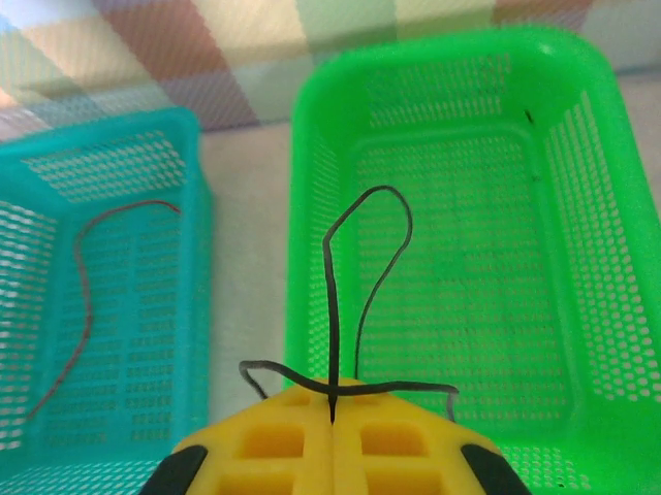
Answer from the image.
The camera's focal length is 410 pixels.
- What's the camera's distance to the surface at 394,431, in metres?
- approx. 0.071 metres
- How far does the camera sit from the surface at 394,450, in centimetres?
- approx. 7.2 centimetres
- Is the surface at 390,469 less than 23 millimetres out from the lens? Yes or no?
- no
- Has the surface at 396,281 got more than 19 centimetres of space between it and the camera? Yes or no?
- yes
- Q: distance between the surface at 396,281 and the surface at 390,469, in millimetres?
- approx. 340 millimetres
